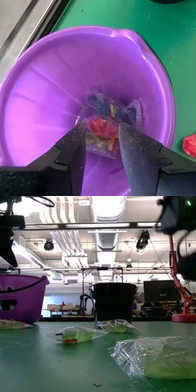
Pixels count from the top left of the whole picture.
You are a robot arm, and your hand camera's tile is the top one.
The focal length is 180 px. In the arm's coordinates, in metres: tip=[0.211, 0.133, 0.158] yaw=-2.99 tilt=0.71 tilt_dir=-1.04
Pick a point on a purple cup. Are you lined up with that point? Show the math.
Purple cup: at (48, 98)
Going straight down, the gripper lands at: (127, 144)
Error right in the picture ≈ -0.093 m
Error up in the picture ≈ 0.057 m
Picture right, in the arm's axes = (cos(yaw), sin(yaw)) = (cos(-2.99), sin(-2.99)) = (-0.989, -0.151)
Picture up, in the arm's axes = (-sin(yaw), cos(yaw)) = (0.151, -0.989)
Move = error right × picture right + error up × picture up = -0.093 × (-0.989, -0.151) + 0.057 × (0.151, -0.989) = (0.101, -0.042) m
Target = tip + move = (0.211, 0.133) + (0.101, -0.042) = (0.312, 0.091) m
Distance to move = √(0.101² + (-0.042)²) = 0.109 m
Lined up (within 0.02 m)? 0.109 ≥ 0.02, so no
